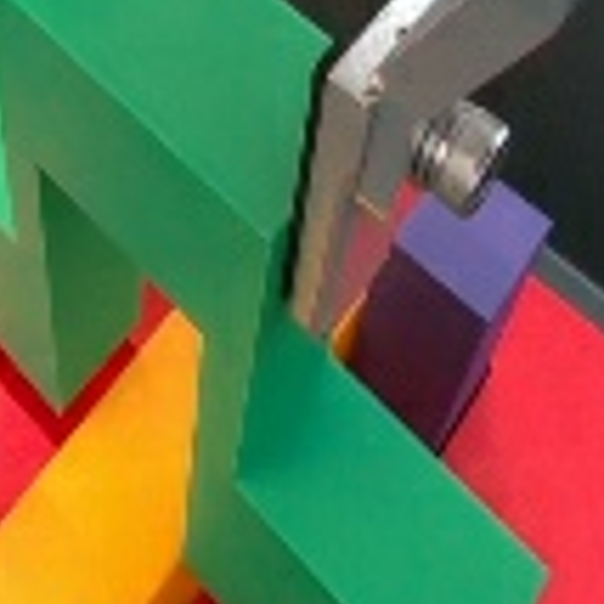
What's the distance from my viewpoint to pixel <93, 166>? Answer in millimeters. 146 mm
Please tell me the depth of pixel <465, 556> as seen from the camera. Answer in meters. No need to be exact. 0.17 m
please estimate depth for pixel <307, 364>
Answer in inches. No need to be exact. 7 in
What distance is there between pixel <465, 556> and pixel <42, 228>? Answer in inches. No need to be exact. 4 in
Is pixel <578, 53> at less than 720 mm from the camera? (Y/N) Y
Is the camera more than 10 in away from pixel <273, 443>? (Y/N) N
